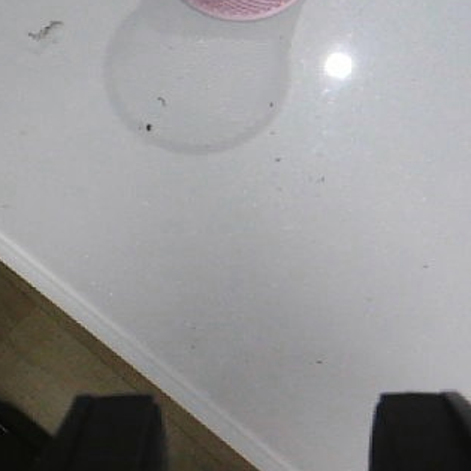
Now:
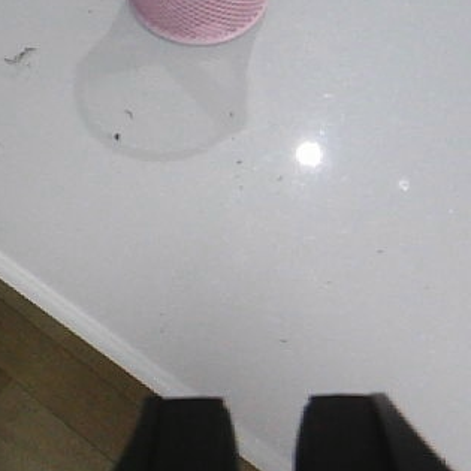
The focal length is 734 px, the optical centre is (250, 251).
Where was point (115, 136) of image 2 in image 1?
[147, 127]
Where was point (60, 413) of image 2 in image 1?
[84, 340]
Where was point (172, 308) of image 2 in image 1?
[204, 321]
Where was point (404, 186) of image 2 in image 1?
[455, 192]
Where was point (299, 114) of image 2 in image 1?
[345, 105]
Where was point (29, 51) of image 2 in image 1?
[54, 25]
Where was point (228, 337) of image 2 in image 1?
[261, 354]
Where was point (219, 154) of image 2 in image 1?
[256, 150]
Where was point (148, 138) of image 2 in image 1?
[182, 129]
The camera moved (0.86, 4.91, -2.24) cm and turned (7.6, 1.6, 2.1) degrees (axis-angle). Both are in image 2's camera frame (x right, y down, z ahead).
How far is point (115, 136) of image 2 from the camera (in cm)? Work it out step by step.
In image 1: (147, 127)
Lens distortion: small
Corrected for the turn = (147, 127) rotated by (-7.6, -1.6, -2.1) degrees = (125, 229)
Parallax in y = 229 - 136 = 93 px
Pixels from centre = 229 - 251 = -22 px
Depth = (focal length * move down - pixels from centre * move ahead) / parallax = (734 * 4.91 - (-22) * (-2.24)) / 93 = (3603.94 - 49.28) / 93 = 3554.66 / 93 = 38.2 cm
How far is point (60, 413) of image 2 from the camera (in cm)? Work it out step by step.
In image 1: (84, 340)
Lens distortion: small
Corrected for the turn = (84, 340) rotated by (-7.6, -1.6, -2.1) degrees = (63, 449)
Parallax in y = 449 - 413 = 36 px
Pixels from centre = 449 - 251 = 198 px
Depth = (focal length * move down - pixels from centre * move ahead) / parallax = (734 * 4.91 - 198 * (-2.24)) / 36 = (3603.94 - (-443.52)) / 36 = 4047.46 / 36 = 112.4 cm
